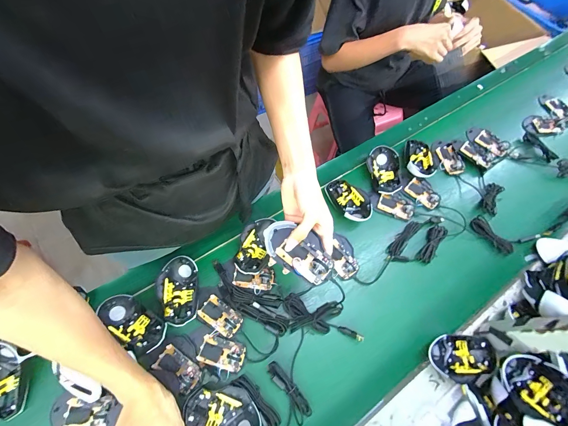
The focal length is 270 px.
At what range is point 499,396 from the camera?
444 millimetres

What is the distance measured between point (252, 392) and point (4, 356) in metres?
0.407

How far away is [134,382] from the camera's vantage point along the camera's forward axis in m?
0.367

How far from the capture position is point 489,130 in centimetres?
73.6

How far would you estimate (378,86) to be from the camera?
1.008 metres

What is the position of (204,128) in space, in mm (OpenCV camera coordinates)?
(-92, -97, 305)

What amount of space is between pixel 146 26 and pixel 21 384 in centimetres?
56.9

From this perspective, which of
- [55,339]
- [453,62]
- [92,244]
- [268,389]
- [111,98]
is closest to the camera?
[111,98]

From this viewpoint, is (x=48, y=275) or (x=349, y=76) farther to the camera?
(x=349, y=76)

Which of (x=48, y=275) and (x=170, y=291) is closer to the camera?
(x=48, y=275)

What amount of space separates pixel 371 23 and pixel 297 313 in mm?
842

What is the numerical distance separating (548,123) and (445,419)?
81.4 centimetres

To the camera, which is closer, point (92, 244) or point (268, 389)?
point (92, 244)

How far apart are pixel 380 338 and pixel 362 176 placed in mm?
360

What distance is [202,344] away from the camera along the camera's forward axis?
0.478 metres

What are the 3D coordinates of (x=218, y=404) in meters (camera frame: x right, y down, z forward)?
(-0.108, 0.313, 0.436)

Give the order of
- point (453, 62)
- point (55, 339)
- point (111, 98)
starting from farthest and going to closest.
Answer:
point (453, 62) → point (55, 339) → point (111, 98)

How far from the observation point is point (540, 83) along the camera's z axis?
2.770ft

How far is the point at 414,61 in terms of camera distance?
1.053 metres

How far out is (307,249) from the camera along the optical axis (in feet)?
1.290

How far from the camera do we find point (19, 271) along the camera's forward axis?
10.99 inches

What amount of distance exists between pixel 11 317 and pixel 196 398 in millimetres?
281

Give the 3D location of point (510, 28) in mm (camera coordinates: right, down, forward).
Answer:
(930, -760, 1096)
